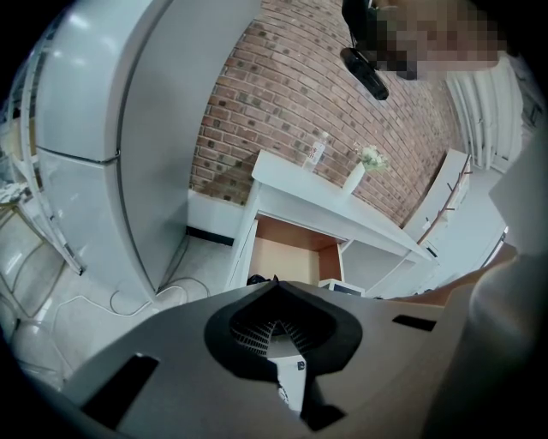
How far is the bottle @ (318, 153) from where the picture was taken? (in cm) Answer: 60.5 centimetres
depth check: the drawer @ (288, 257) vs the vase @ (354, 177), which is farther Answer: The vase
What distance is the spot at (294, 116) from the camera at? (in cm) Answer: 59.4 centimetres
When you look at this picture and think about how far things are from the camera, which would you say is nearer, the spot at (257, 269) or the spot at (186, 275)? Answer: The spot at (257, 269)
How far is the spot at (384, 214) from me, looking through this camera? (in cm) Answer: 109.5 centimetres
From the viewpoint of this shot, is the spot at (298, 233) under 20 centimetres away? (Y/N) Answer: N
